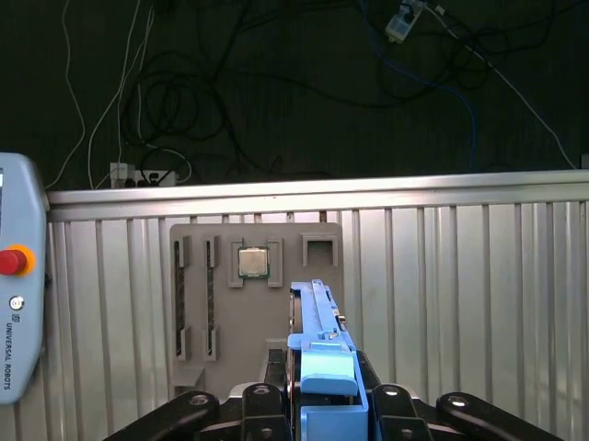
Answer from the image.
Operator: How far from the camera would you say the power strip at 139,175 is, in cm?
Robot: Around 128.0 centimeters
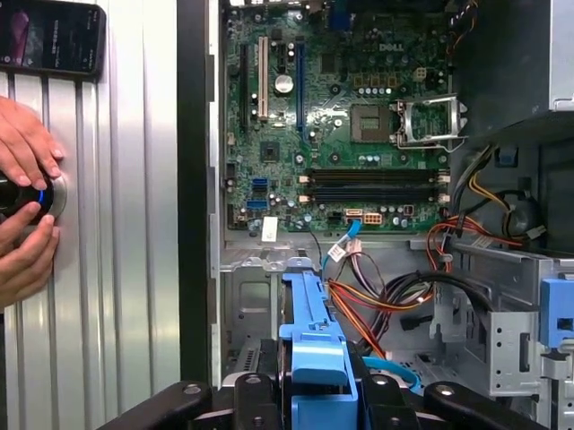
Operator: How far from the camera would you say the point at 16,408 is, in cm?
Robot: Around 42.0 centimeters
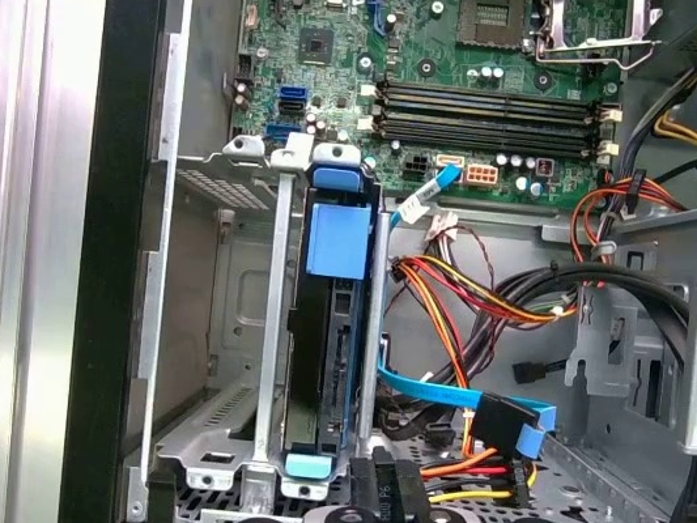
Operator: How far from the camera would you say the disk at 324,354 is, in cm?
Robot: Around 19.2 centimeters
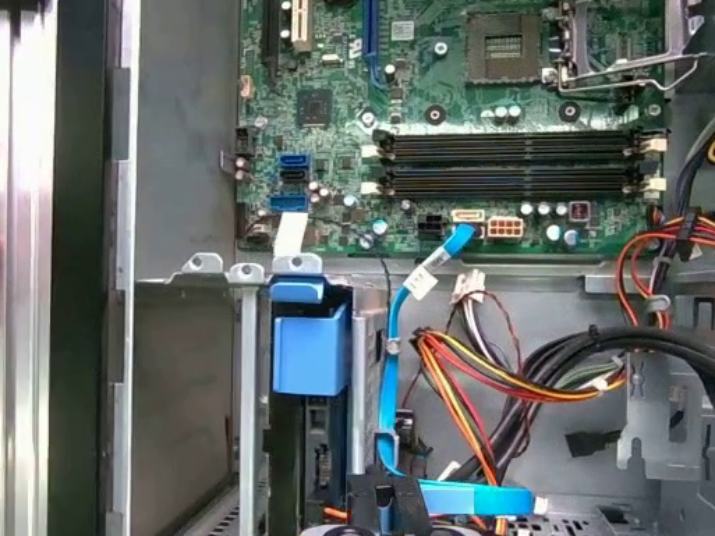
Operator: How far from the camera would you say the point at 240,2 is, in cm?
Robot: Around 34.9 centimeters
